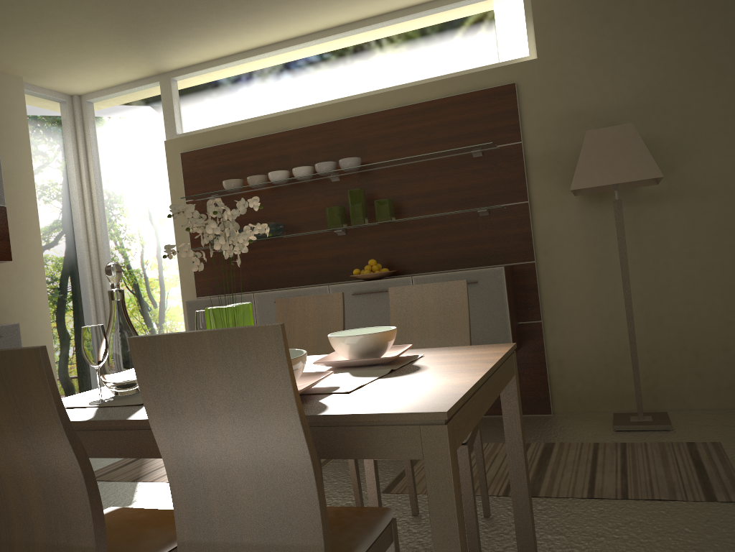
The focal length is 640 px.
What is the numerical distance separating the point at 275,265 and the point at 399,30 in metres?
2.01

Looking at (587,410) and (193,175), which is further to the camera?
(193,175)

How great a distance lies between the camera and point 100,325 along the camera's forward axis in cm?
191

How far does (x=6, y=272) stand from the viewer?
192 inches

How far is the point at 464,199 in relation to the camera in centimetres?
445

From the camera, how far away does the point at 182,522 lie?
55.4 inches

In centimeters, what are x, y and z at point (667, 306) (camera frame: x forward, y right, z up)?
(405, 191, -19)

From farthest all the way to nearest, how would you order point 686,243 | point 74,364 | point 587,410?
point 74,364, point 587,410, point 686,243

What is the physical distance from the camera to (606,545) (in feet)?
7.68

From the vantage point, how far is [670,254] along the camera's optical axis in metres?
4.03

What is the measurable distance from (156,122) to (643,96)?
3913 mm

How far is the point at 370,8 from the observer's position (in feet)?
15.2

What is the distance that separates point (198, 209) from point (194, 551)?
415 centimetres

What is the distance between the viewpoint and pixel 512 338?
4065 mm

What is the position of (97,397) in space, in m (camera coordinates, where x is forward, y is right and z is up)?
(2.03, -0.86, -0.39)

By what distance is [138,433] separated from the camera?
5.34 feet

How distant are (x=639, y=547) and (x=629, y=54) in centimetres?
305

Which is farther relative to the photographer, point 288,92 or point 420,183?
point 288,92

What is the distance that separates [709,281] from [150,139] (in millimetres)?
4524

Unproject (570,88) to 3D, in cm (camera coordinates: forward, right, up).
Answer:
(420, 134, 123)

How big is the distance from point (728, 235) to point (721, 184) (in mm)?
317

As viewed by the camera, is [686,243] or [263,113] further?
[263,113]

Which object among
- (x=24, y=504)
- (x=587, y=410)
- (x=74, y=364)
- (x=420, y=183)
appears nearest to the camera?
(x=24, y=504)
